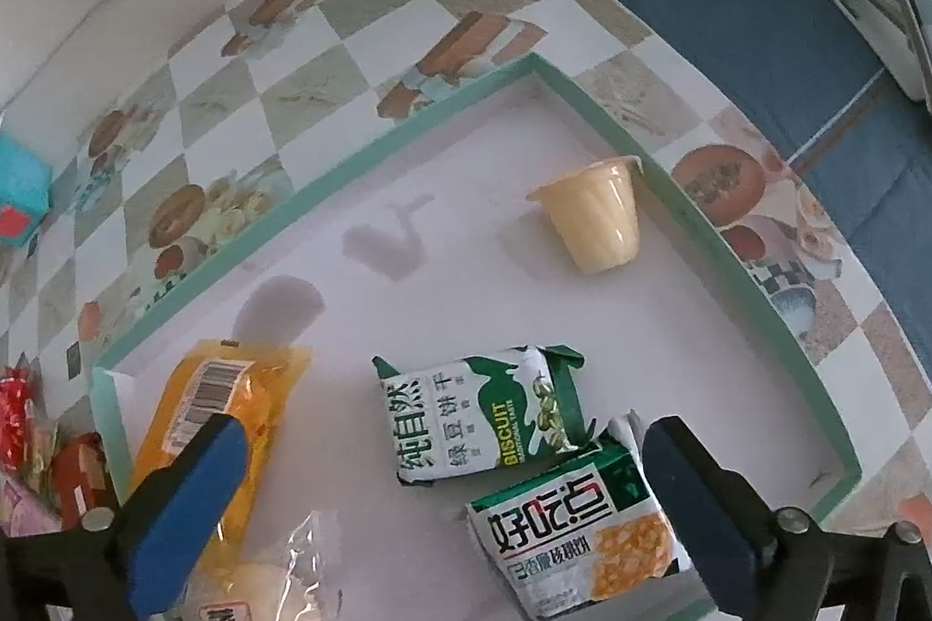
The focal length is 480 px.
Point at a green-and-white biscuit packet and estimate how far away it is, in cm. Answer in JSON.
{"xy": [508, 408], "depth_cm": 15.5}
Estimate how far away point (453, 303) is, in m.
0.20
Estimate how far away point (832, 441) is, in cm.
12.4
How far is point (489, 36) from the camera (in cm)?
24.6
